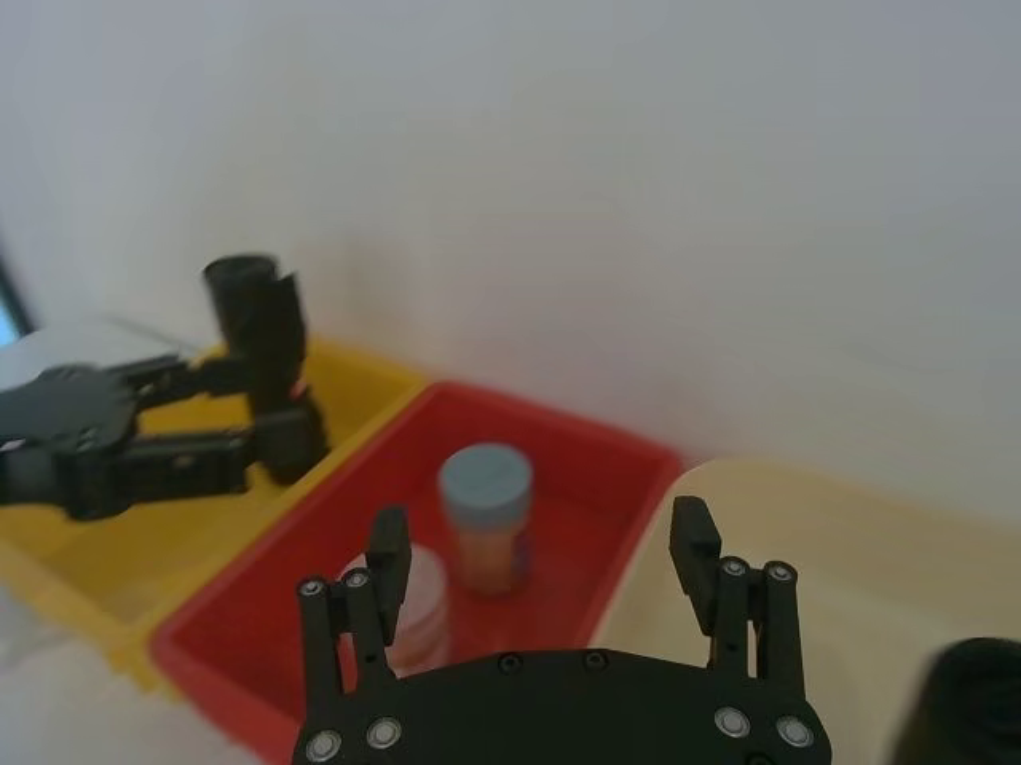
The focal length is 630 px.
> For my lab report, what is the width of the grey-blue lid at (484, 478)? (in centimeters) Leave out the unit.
5.0
